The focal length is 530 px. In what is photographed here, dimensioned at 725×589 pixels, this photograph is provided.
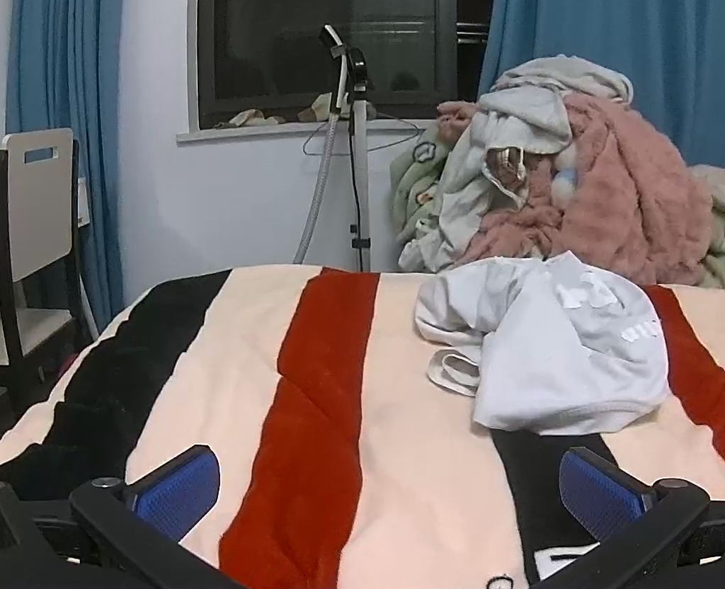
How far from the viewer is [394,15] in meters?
1.742

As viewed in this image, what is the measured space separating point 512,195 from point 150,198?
1314 millimetres

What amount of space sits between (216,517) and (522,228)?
45.54 inches

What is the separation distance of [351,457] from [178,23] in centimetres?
182.5

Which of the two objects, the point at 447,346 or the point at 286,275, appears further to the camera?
the point at 286,275

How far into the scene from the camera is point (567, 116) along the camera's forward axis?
3.997 ft

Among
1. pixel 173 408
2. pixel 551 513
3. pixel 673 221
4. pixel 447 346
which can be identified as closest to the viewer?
pixel 551 513

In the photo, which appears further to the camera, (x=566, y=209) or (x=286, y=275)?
(x=566, y=209)

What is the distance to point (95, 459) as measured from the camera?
1.198ft

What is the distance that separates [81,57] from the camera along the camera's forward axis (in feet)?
5.178

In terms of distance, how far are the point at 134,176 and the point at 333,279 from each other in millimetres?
1458

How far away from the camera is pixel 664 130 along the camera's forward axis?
5.307ft

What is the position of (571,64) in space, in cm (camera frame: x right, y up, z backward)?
(58.9, 67.1, -134.7)

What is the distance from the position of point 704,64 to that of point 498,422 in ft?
6.121

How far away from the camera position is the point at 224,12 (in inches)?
68.41

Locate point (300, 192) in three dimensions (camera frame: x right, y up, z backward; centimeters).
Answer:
(-21.7, 35.7, -182.9)

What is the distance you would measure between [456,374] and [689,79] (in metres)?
1.719

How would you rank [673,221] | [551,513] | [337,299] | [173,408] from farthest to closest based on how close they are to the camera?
[673,221]
[337,299]
[173,408]
[551,513]

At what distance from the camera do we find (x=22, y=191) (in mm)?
1114

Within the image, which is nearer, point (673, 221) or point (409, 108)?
point (673, 221)

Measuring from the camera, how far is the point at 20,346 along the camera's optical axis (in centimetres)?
117.0

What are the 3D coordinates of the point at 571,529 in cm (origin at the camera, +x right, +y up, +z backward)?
(13.6, -15.2, -30.4)

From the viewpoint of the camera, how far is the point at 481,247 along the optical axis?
1315 millimetres
